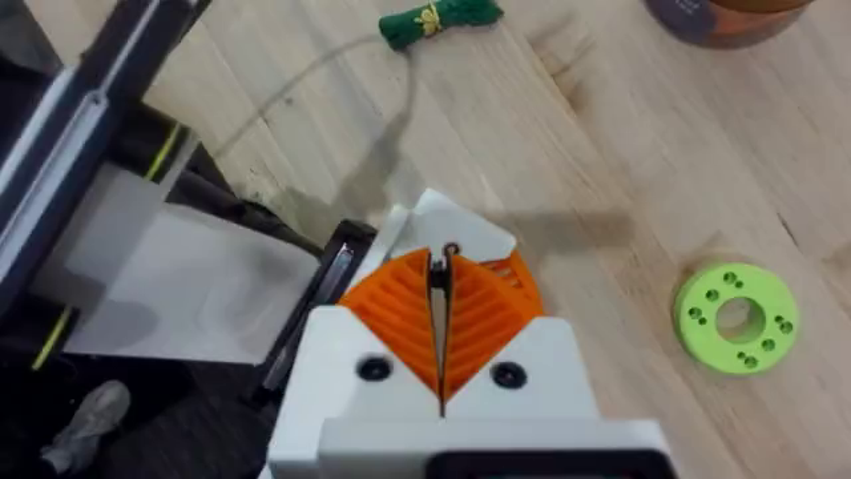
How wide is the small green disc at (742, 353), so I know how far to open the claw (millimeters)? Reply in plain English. My estimate is 92 millimeters.
